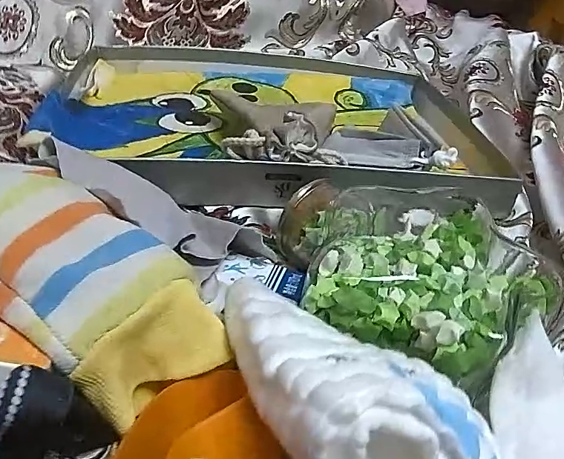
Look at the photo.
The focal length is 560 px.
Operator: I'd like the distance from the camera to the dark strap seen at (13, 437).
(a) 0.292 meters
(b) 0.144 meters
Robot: (b) 0.144 meters
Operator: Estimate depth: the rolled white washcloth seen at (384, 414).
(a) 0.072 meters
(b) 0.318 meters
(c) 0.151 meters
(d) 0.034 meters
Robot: (c) 0.151 meters
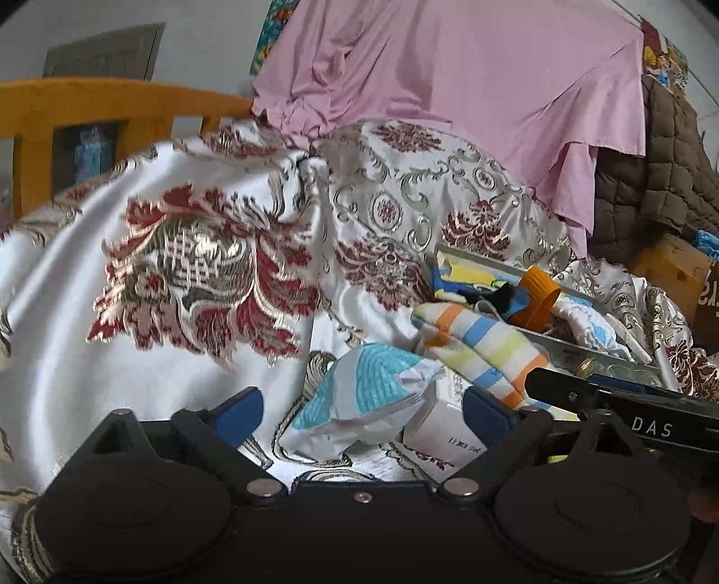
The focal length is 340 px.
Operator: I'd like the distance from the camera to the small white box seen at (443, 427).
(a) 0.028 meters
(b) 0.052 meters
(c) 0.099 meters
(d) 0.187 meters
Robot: (d) 0.187 meters
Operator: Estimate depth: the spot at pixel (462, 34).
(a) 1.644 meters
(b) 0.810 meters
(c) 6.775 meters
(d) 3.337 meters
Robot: (b) 0.810 meters
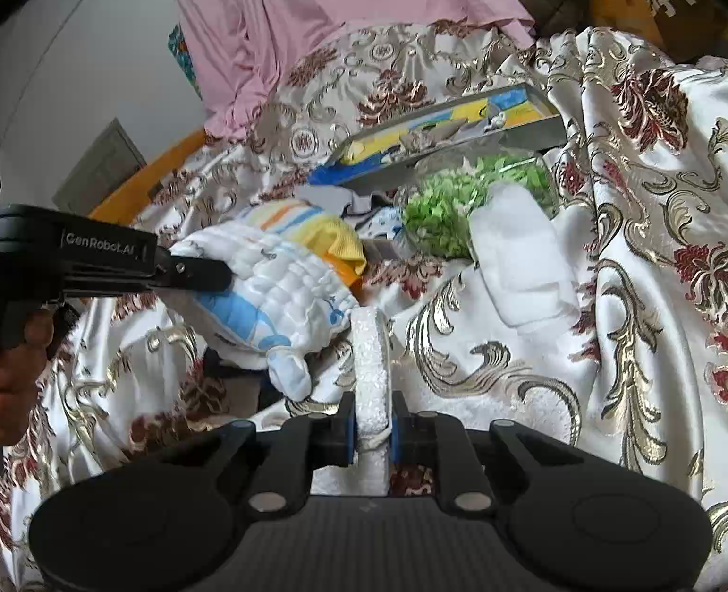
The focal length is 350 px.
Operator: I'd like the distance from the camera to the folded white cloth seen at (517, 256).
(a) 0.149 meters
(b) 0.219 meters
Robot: (b) 0.219 meters
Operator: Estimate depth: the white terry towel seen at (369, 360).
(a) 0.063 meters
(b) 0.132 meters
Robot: (b) 0.132 meters
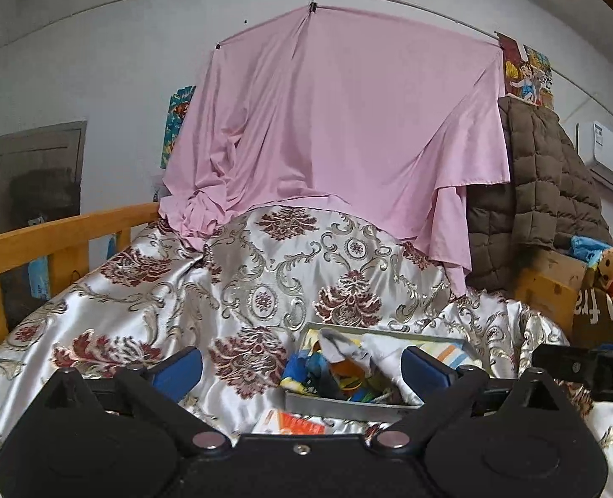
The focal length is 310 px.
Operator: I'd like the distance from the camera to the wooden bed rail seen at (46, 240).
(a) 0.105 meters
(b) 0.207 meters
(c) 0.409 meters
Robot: (c) 0.409 meters
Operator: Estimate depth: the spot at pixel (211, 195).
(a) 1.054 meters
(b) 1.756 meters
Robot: (a) 1.054 meters
